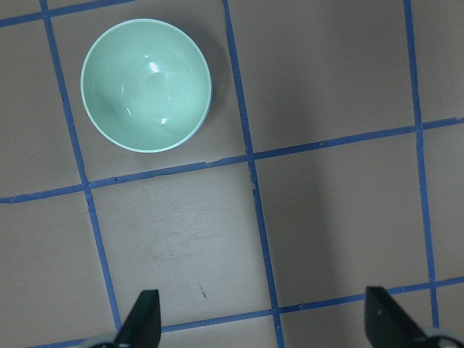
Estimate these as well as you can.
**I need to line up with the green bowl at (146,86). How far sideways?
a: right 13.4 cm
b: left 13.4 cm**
b

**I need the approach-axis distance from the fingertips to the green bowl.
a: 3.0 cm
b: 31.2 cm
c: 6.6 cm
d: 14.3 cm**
b

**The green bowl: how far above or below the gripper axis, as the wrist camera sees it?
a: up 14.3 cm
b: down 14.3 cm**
a

